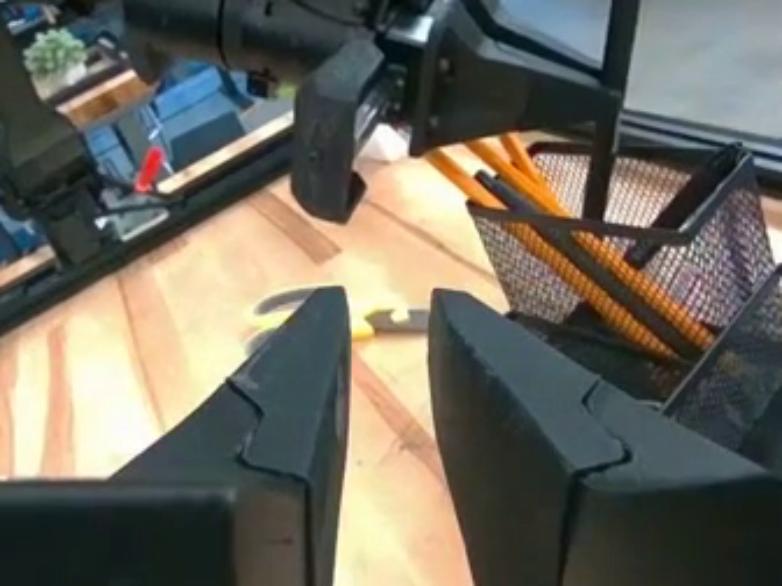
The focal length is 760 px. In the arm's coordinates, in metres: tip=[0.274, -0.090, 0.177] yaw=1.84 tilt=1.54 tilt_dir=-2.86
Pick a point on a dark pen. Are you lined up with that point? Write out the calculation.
Dark pen: pixel (620, 29)
Going straight down, the gripper lands: below the image
Offset right in the image ~ 0.090 m
Offset up in the image ~ 0.185 m
Image right, in the arm's axes = (cos(yaw), sin(yaw)) = (cos(1.84), sin(1.84)) = (-0.266, 0.964)
Image up, in the arm's axes = (-sin(yaw), cos(yaw)) = (-0.964, -0.266)
Move = offset right * image right + offset up * image up = 0.090 * (-0.266, 0.964) + 0.185 * (-0.964, -0.266) = (-0.202, 0.038) m
Target = tip + move = (0.274, -0.090) + (-0.202, 0.038) = (0.072, -0.052) m
Length of the move = sqrt((-0.202)**2 + 0.038**2) = 0.206 m
Lined up (within 0.02 m)? 0.206 >= 0.02, so no
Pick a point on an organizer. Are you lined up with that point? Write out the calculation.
Organizer: pixel (638, 287)
Going straight down, the gripper lands: below the image
Offset right in the image ~ 0.062 m
Offset up in the image ~ 0.159 m
Image right, in the arm's axes = (cos(yaw), sin(yaw)) = (cos(1.84), sin(1.84)) = (-0.266, 0.964)
Image up, in the arm's axes = (-sin(yaw), cos(yaw)) = (-0.964, -0.266)
Move = offset right * image right + offset up * image up = 0.062 * (-0.266, 0.964) + 0.159 * (-0.964, -0.266) = (-0.170, 0.017) m
Target = tip + move = (0.274, -0.090) + (-0.170, 0.017) = (0.104, -0.073) m
Length of the move = sqrt((-0.170)**2 + 0.017**2) = 0.171 m
Lined up (within 0.02 m)? 0.171 >= 0.02, so no
